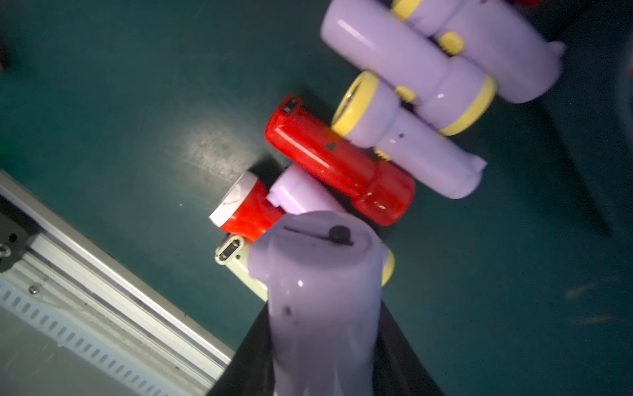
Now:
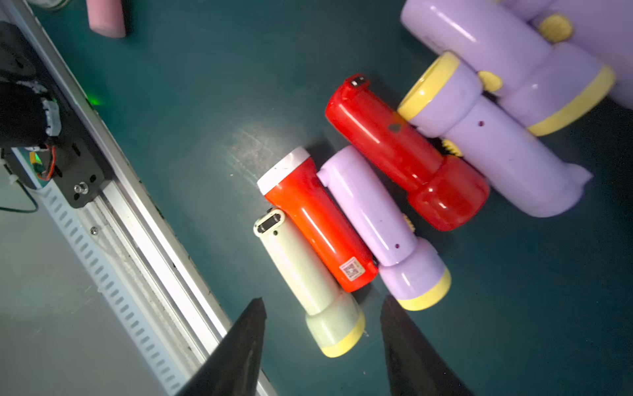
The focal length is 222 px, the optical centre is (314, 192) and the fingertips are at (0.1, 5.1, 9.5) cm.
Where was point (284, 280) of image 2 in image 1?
[256, 294]
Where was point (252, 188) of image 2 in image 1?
[206, 213]
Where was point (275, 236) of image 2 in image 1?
[238, 259]
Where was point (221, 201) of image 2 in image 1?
[176, 231]
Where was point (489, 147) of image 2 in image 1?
[411, 152]
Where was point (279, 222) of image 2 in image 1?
[239, 247]
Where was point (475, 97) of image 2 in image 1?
[394, 113]
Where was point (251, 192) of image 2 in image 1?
[206, 217]
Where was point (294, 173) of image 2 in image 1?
[245, 201]
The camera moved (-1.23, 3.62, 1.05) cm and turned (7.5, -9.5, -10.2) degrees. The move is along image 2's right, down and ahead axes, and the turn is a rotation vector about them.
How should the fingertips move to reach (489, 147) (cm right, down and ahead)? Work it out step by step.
Match in image 1: (411, 152)
Lens distortion: small
Corrected for the turn = (411, 152) rotated by (-7.5, 9.5, 10.2) degrees = (461, 202)
Parallax in y = 202 - 147 = 55 px
Pixels from centre = 202 - 192 = 10 px
Depth = (focal length * move down - pixels from centre * move ahead) / parallax = (222 * 3.62 - 10 * 1.05) / 55 = (803.64 - 10.5) / 55 = 793.14 / 55 = 14.4 cm
Right of the camera ~ 11.4 cm
Down from the camera ~ -2.7 cm
Offset = (right, down, depth) - fingertips = (11.4, -2.7, 14.4) - (0.1, 5.1, 9.5) = (11.3, -7.8, 4.9) cm
Would closing now pinch that exact spot? no
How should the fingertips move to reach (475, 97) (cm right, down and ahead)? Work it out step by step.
Match in image 1: (394, 113)
Lens distortion: small
Corrected for the turn = (394, 113) rotated by (-7.5, 9.5, 10.2) degrees = (446, 159)
Parallax in y = 159 - 97 = 62 px
Pixels from centre = 159 - 192 = -33 px
Depth = (focal length * move down - pixels from centre * move ahead) / parallax = (222 * 3.62 - (-33) * 1.05) / 62 = (803.64 - (-34.65)) / 62 = 838.29 / 62 = 13.5 cm
Right of the camera ~ 9.8 cm
Down from the camera ~ -5.3 cm
Offset = (right, down, depth) - fingertips = (9.8, -5.3, 13.5) - (0.1, 5.1, 9.5) = (9.7, -10.4, 4.0) cm
Would closing now pinch that exact spot? no
